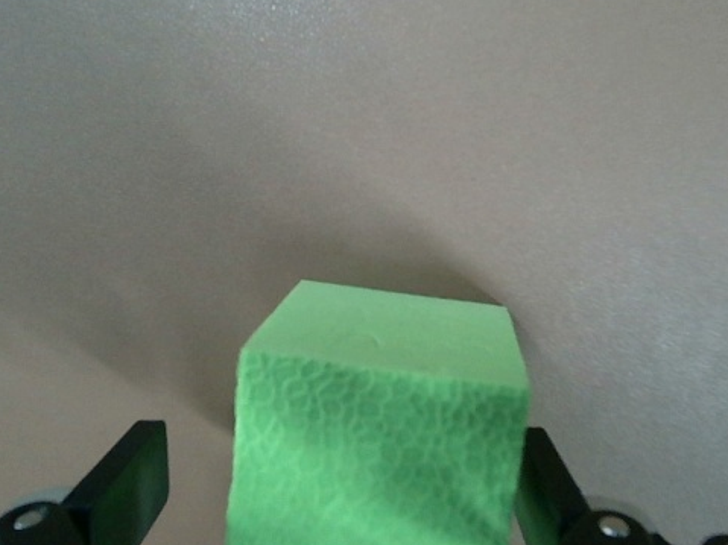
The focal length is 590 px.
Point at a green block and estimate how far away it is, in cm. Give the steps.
Location: (382, 401)
Endpoints: (236, 433), (519, 456)
Apparent span = √((519 - 236)² + (456 - 433)²) = 284 px
True span ≈ 5.5 cm
Distance = focal length · true span / apparent span = 590 · 5.5 / 284 = 11.4 cm
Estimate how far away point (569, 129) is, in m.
0.160
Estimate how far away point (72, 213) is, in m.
0.172
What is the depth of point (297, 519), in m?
0.117
